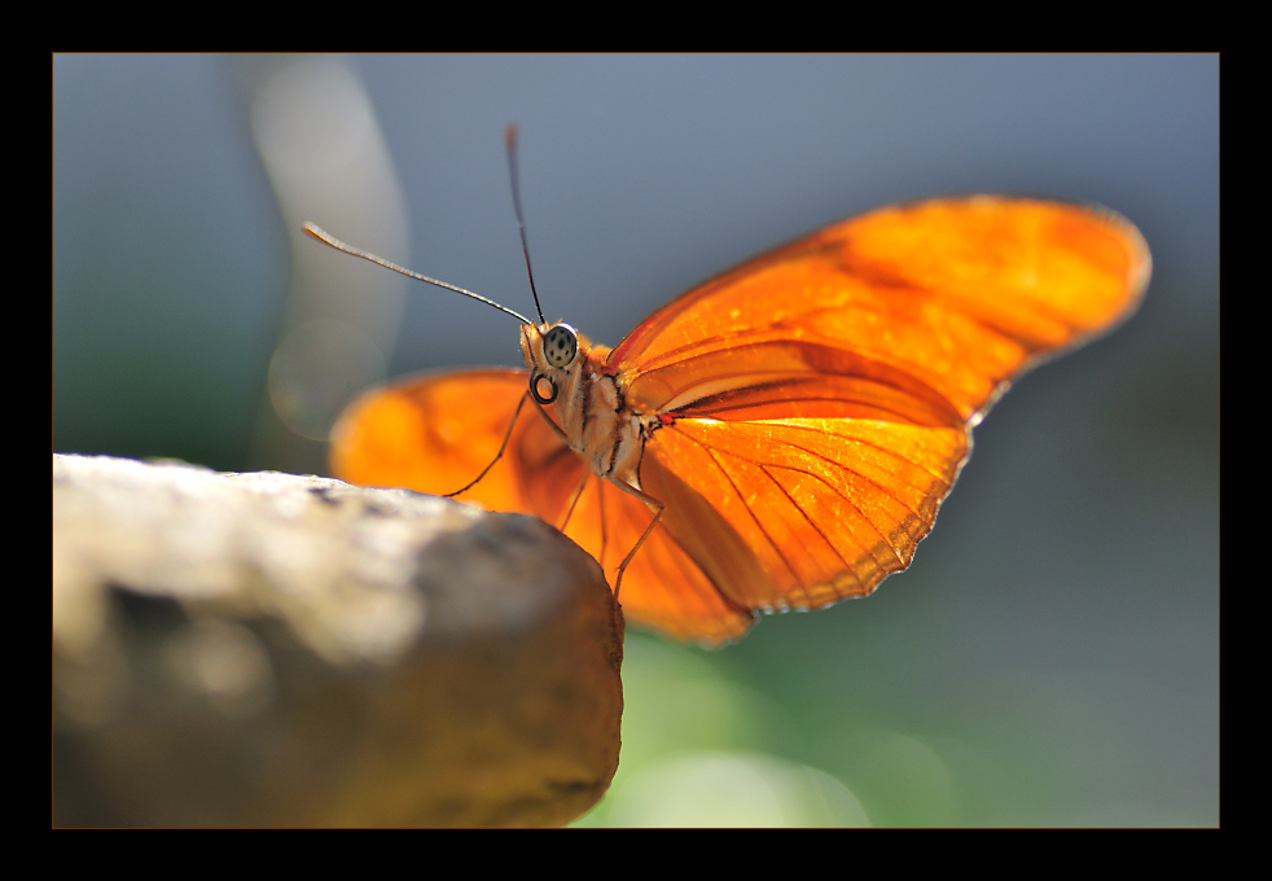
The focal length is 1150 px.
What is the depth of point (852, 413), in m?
0.088
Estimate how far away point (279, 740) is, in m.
0.053
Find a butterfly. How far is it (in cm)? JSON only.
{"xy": [764, 403], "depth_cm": 8.7}
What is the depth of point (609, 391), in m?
0.086
